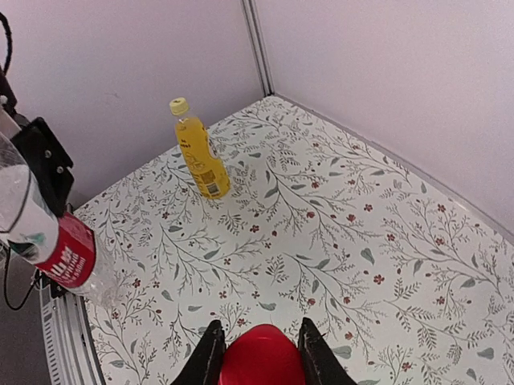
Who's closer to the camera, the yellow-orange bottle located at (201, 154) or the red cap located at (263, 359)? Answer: red cap
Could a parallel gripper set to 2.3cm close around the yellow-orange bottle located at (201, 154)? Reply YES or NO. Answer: NO
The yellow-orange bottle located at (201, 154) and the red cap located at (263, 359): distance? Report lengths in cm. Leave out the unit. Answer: 44.0
